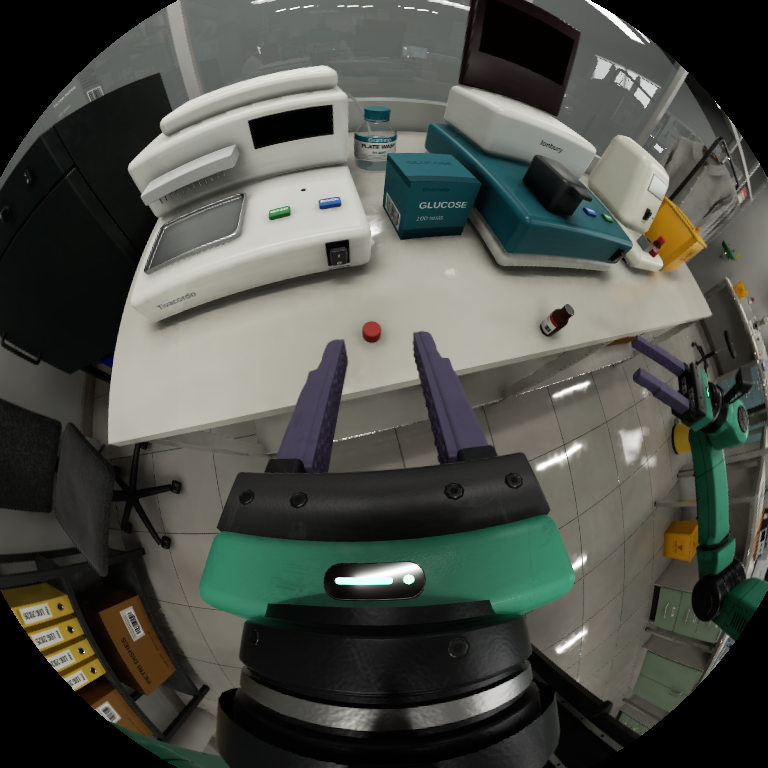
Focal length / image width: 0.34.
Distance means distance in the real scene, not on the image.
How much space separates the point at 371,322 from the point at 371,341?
0.020 meters

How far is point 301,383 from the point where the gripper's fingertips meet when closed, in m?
0.129

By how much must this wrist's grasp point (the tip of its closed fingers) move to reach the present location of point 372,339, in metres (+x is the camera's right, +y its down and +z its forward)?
(-0.009, -0.023, 0.107)

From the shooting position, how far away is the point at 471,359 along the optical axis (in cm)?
28.4

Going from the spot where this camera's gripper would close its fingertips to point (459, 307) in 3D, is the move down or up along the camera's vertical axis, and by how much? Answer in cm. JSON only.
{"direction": "up", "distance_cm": 7.0}

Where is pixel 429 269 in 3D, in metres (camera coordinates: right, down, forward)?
(0.060, -0.150, 0.319)

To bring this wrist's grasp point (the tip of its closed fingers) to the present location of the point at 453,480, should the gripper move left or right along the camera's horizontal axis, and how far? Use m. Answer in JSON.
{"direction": "right", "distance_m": 0.019}

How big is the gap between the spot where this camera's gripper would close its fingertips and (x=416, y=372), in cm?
11.5

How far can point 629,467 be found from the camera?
104.6 cm

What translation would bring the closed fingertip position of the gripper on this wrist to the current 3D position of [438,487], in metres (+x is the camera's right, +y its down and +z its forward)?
(0.015, 0.048, -0.109)

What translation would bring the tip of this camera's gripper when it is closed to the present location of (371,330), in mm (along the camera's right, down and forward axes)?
(-10, -32, 103)

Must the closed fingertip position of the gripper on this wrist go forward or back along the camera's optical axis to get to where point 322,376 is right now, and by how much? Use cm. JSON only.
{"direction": "back", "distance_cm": 4.2}

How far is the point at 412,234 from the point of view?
0.325m

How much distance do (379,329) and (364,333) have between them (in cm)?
1.6

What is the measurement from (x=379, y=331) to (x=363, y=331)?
17 millimetres

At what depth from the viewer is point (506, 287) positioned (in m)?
0.322

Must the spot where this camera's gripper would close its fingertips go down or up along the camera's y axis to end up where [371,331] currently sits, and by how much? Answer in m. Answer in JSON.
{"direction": "up", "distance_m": 0.031}

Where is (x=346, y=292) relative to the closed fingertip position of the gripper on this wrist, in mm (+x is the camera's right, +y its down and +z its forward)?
(-42, -86, 132)

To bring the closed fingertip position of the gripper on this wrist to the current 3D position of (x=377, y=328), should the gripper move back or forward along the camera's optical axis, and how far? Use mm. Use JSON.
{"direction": "forward", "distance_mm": 105}

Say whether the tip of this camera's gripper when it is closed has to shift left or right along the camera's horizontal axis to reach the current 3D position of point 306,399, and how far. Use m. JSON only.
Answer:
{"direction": "left", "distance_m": 0.031}
